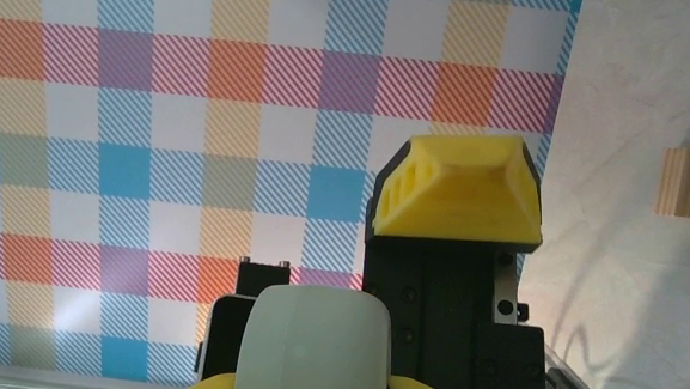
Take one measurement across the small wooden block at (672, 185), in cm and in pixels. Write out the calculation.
Actual size ≈ 5.9 cm
Opposite edges: (672, 149), (672, 214)
Size in the image = 214 − 149 = 65 px
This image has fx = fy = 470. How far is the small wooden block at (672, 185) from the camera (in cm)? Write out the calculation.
Depth = focal length × actual size / size in the image = 470 × 5.9 / 65 = 42.7 cm
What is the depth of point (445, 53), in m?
0.700
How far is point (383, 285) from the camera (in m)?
0.187
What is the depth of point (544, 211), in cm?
66.0
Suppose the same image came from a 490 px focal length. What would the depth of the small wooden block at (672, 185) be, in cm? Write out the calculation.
Depth = focal length × actual size / size in the image = 490 × 5.9 / 65 = 44.5 cm
